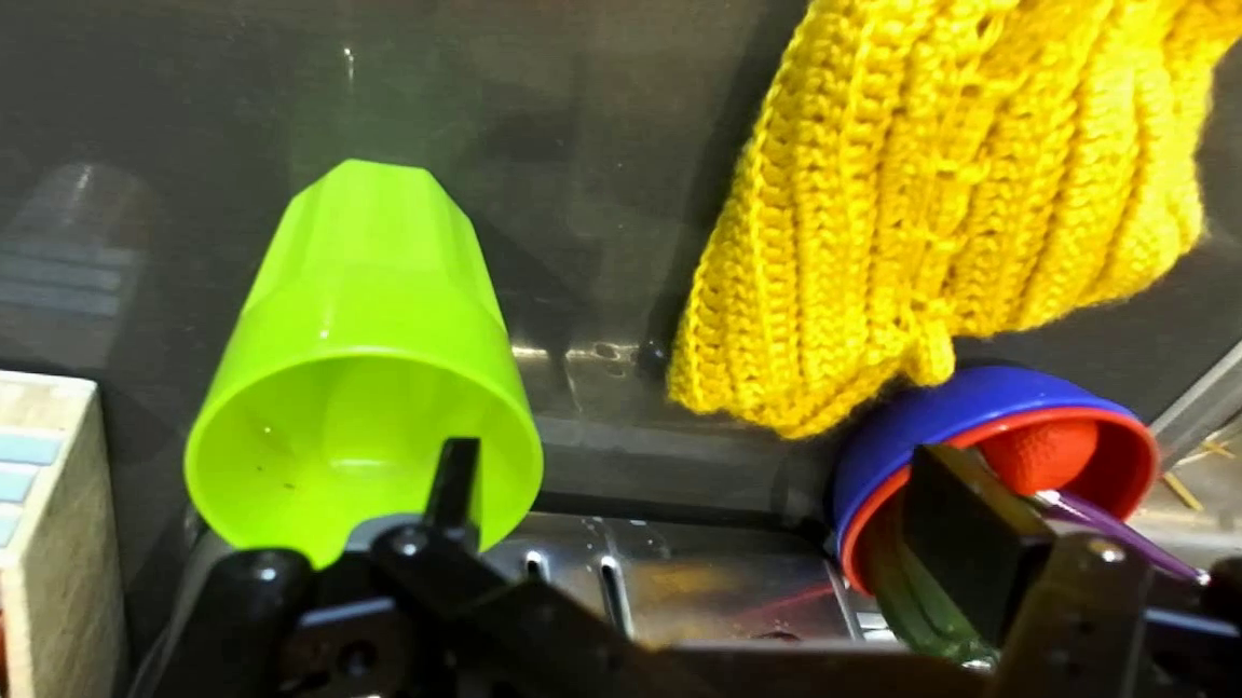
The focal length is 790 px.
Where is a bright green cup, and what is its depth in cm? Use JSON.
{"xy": [414, 341], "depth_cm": 17.1}
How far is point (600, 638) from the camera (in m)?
0.090
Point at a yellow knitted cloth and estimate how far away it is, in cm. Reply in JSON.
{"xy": [966, 192], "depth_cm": 24.6}
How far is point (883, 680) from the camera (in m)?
0.092
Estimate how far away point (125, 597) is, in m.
0.385
